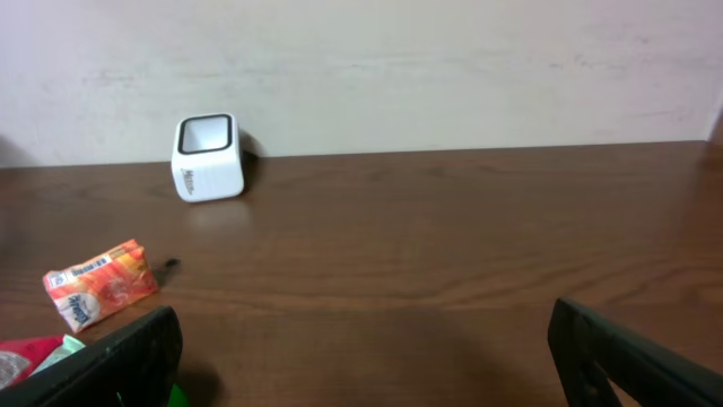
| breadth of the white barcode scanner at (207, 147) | 3.4 inches |
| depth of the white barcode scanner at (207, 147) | 19.7 inches |
